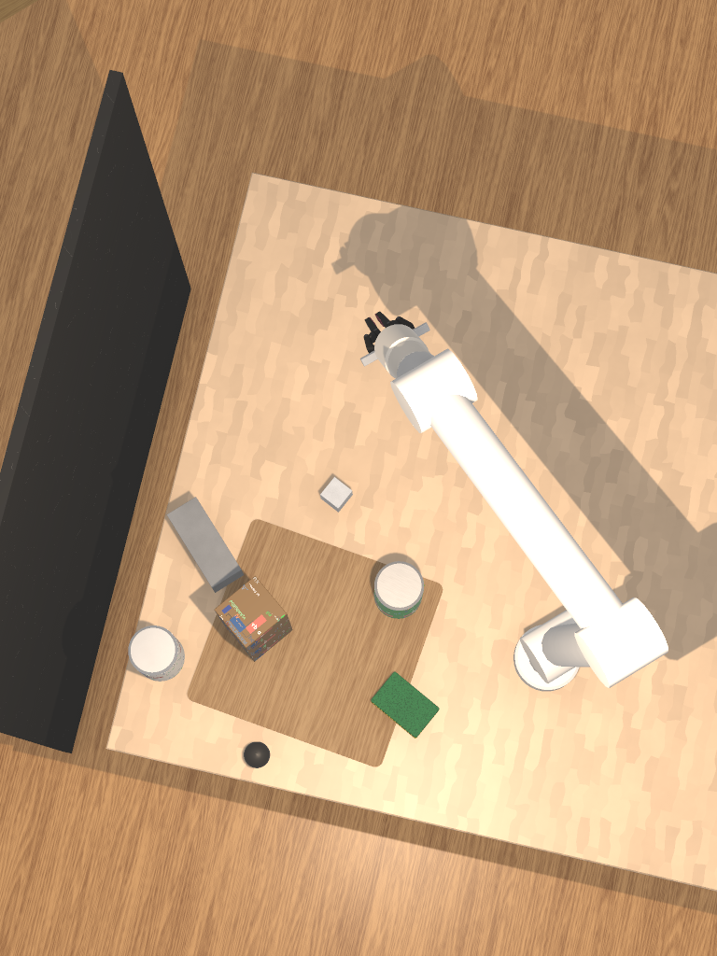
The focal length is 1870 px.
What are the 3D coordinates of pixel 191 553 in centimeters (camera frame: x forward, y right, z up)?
(283.2, -25.3, -11.4)

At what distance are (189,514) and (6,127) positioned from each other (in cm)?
139.0

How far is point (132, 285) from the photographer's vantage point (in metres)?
3.184

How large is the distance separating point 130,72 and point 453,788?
1.818 m

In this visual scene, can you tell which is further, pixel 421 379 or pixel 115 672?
pixel 115 672

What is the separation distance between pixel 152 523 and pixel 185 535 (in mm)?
899

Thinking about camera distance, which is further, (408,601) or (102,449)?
(102,449)

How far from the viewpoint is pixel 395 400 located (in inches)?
115.71

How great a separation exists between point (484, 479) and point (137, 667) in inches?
28.78

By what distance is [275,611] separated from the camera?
8.747 ft

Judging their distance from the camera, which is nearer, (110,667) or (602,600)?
(602,600)

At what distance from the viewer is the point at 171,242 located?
3.468 metres

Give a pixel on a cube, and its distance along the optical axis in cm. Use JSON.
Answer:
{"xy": [336, 494], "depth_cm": 287.4}

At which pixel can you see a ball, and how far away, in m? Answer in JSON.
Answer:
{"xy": [257, 754], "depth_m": 2.794}

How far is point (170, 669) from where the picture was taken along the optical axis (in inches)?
108.87

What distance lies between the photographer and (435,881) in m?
3.586

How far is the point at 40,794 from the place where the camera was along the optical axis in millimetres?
3622

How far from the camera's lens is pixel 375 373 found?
2.947 metres

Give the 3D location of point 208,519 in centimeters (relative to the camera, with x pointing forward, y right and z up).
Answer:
(284.2, -22.8, -6.3)
